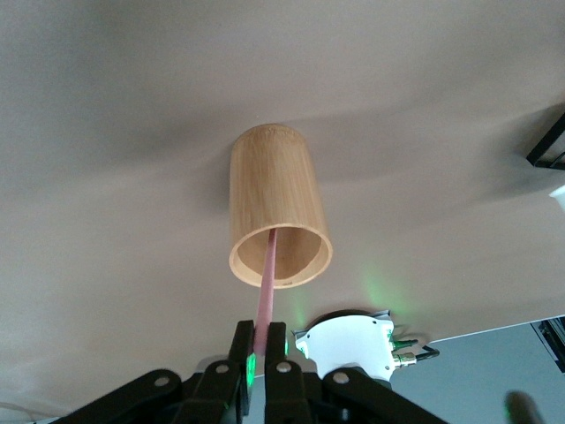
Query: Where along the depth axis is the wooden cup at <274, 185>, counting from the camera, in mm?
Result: Roughly 260 millimetres.
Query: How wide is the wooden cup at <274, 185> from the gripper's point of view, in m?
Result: Roughly 0.074 metres.
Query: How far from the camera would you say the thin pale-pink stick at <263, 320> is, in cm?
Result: About 16.3 centimetres.
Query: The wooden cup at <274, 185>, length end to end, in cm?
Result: It's about 14.6 centimetres long.
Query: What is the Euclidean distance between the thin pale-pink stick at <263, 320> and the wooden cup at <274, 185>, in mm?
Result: It comes to 121 millimetres.
